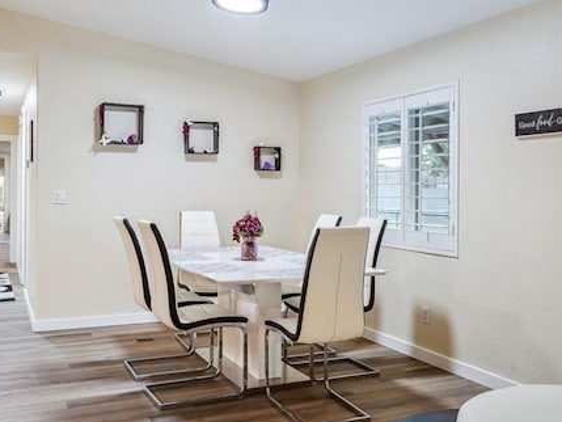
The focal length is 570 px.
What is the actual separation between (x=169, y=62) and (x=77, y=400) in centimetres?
316

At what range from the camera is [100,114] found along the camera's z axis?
488 cm

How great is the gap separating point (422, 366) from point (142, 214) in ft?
8.89

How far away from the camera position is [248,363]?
3723 millimetres

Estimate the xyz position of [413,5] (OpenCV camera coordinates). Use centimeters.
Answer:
(83, -129, 357)

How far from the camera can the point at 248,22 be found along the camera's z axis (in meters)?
4.29

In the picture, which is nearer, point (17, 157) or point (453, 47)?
point (453, 47)

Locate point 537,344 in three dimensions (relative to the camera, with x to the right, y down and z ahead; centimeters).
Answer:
(144, 75, 329)

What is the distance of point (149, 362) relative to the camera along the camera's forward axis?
13.0 feet

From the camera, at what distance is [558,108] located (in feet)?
10.4

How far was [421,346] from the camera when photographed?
4.19 m

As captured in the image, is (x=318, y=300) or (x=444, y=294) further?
(x=444, y=294)

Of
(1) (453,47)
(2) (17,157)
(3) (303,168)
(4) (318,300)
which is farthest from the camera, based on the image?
(2) (17,157)

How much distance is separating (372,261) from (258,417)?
143 centimetres

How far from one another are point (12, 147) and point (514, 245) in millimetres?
7856

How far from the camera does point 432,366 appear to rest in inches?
159

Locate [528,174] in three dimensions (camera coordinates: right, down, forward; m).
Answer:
(1.43, -0.21, 3.35)

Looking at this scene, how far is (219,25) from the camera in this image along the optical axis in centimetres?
441

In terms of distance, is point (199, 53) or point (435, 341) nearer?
point (435, 341)

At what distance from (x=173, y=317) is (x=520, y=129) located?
7.51 ft

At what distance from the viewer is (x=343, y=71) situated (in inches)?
200

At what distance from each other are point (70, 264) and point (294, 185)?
2.31m

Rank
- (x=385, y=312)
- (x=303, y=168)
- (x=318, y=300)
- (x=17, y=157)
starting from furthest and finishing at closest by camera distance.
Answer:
(x=17, y=157) → (x=303, y=168) → (x=385, y=312) → (x=318, y=300)
